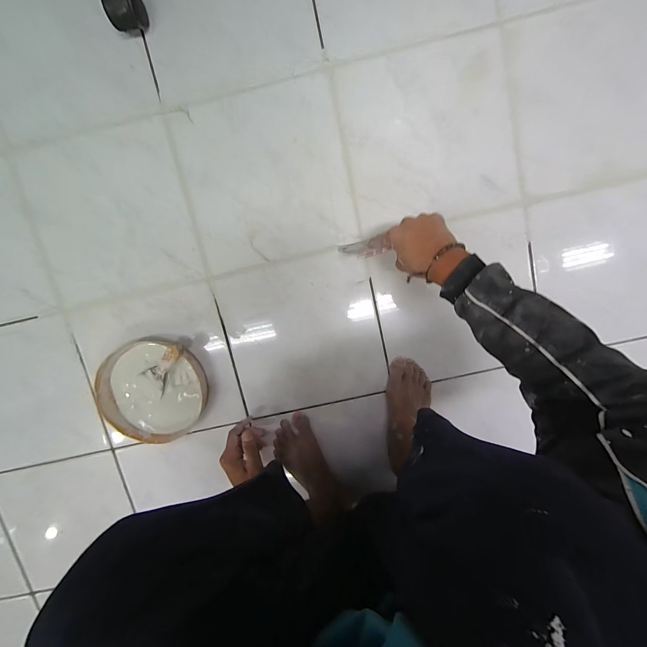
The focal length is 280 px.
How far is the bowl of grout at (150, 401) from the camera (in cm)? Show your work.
Opposite edges: (93, 390), (209, 390)
Physical span ~ 22.7 cm
Apparent span = 209 - 93 = 116 px
Distance = focal length * physical span / apparent span = 280 * 22.7 / 116 = 54.8 cm
